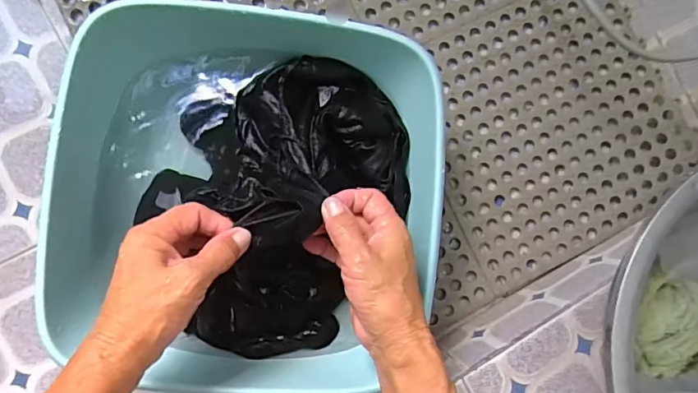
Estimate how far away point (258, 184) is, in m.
0.38
